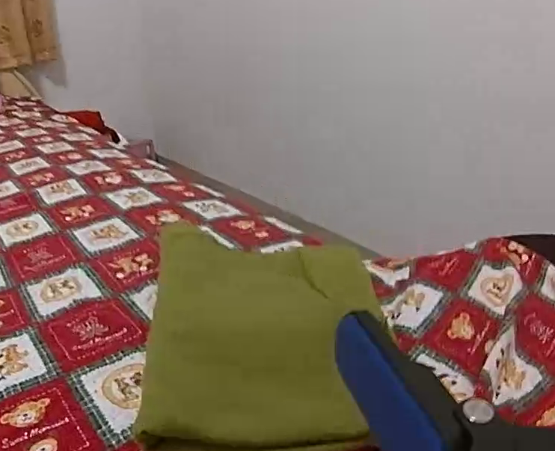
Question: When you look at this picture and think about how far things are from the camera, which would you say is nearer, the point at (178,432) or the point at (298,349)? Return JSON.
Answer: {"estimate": "point at (178,432)"}

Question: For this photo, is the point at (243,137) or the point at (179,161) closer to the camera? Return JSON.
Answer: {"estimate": "point at (243,137)"}

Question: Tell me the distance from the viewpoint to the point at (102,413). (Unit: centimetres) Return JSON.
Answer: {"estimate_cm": 32.4}

